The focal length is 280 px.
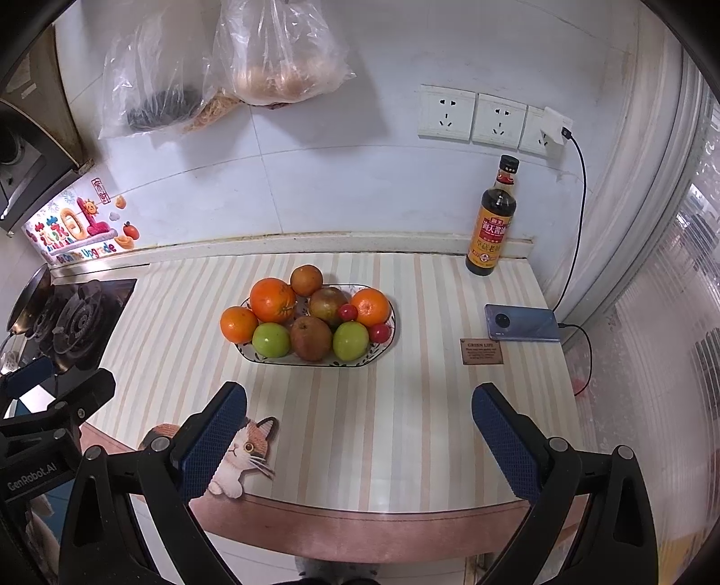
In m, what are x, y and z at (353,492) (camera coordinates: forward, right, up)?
(0.314, -0.007, -0.251)

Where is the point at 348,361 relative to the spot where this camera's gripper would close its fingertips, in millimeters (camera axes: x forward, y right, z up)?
(280, -15, -46)

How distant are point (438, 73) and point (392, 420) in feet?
1.683

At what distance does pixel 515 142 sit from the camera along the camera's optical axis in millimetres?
352

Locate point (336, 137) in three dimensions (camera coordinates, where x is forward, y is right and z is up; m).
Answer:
(0.391, -0.035, 0.272)

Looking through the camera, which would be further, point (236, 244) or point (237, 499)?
point (236, 244)

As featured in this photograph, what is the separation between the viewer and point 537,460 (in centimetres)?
6.1

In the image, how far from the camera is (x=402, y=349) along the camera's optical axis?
44.3 centimetres

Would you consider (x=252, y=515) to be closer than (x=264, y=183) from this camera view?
Yes

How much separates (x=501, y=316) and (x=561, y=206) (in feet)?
0.915

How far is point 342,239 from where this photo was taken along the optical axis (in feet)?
1.836

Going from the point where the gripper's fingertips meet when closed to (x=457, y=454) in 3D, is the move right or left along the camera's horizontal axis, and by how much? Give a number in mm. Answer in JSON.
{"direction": "right", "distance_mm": 140}

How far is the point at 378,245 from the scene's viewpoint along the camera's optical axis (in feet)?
1.855

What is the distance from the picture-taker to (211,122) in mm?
318

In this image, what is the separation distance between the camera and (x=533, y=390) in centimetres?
38.1

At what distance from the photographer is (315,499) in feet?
1.014

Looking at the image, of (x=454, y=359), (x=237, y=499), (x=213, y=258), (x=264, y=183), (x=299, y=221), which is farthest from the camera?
(x=213, y=258)

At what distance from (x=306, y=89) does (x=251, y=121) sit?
16.7 centimetres

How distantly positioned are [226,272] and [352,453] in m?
0.457

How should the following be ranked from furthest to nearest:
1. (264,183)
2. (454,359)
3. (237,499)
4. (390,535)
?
(264,183) > (454,359) > (237,499) > (390,535)

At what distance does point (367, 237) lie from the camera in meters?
0.552

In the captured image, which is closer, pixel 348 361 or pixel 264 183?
pixel 348 361

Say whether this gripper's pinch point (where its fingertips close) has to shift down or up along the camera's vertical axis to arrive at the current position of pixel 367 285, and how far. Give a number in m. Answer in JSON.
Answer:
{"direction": "up", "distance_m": 0.076}

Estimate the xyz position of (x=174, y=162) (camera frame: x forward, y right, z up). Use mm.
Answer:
(404, -359, 281)

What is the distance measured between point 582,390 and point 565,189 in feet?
1.380

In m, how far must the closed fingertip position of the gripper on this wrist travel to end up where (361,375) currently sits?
0.299

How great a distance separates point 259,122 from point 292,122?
56mm
